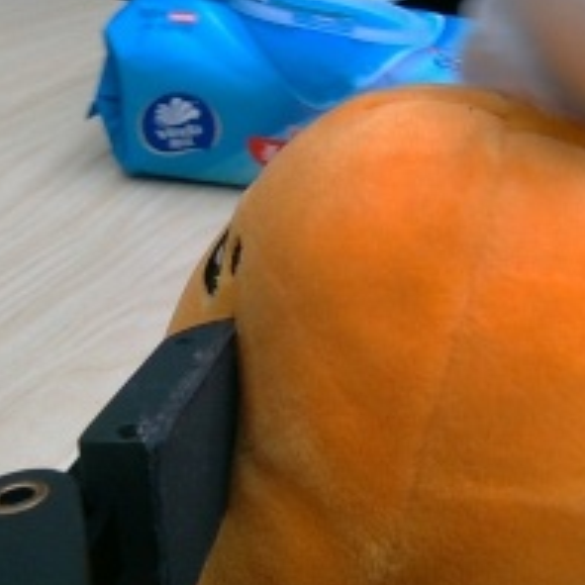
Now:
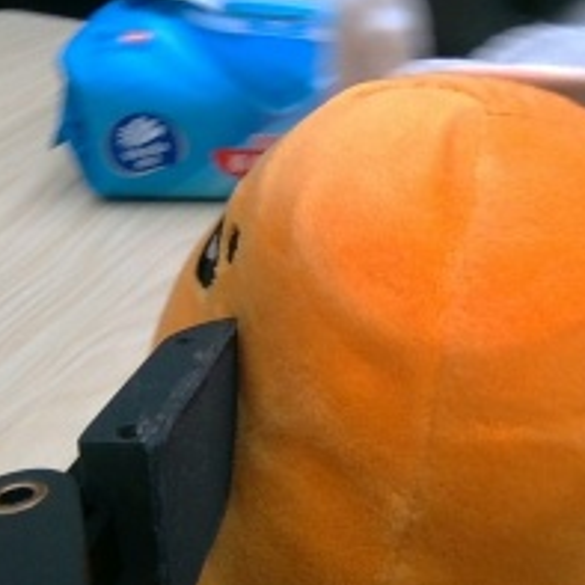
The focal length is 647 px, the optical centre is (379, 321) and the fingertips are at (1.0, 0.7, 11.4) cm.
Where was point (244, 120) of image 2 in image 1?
[282, 110]
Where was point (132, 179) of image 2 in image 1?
[163, 158]
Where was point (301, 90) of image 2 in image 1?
[342, 87]
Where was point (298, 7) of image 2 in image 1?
[339, 4]
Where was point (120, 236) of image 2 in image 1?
[146, 213]
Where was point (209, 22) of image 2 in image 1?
[255, 10]
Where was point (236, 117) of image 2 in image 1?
[274, 107]
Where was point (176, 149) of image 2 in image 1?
[212, 133]
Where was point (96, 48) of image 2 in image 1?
[141, 25]
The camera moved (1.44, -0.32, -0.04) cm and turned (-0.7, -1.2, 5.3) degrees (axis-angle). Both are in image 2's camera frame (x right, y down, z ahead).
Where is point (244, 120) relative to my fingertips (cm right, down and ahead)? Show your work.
In image 1: (282, 110)
Lens distortion: small
Corrected for the turn = (282, 110) rotated by (0.7, 1.2, -5.3) degrees = (276, 111)
Disparity in x = 276 − 244 = 32 px
Pixels from centre = 276 − 379 = -103 px
Depth = (focal length × move right − pixels from centre × move ahead) ÷ disparity = (647 × 1.44 − (-103) × (-0.04)) ÷ 32 = (931.68 − 4.12) ÷ 32 = 927.56 ÷ 32 = 29.0 cm
Right of the camera = (x − centre x) × depth ÷ focal length = (244 − 379) × 29.0 ÷ 647 = -6.1 cm
Down from the camera = (y − centre y) × depth ÷ focal length = (120 − 321) × 29.0 ÷ 647 = -9.0 cm
Offset = (right, down, depth) − fingertips = (-6.1, -9.0, 29.0) − (1.0, 0.7, 11.4) = (-7.1, -9.7, 17.6) cm
Would closing now pinch that exact spot? no
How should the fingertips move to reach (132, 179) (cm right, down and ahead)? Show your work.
In image 1: (163, 158)
Lens distortion: small
Corrected for the turn = (163, 158) rotated by (0.7, 1.2, -5.3) degrees = (163, 171)
Disparity in x = 163 − 132 = 31 px
Pixels from centre = 163 − 379 = -216 px
Depth = (focal length × move right − pixels from centre × move ahead) ÷ disparity = (647 × 1.44 − (-216) × (-0.04)) ÷ 31 = (931.68 − 8.64) ÷ 31 = 923.04 ÷ 31 = 29.8 cm
Right of the camera = (x − centre x) × depth ÷ focal length = (132 − 379) × 29.8 ÷ 647 = -11.4 cm
Down from the camera = (y − centre y) × depth ÷ focal length = (179 − 321) × 29.8 ÷ 647 = -6.5 cm
Offset = (right, down, depth) − fingertips = (-11.4, -6.5, 29.8) − (1.0, 0.7, 11.4) = (-12.4, -7.2, 18.4) cm
Would closing now pinch that exact spot? no
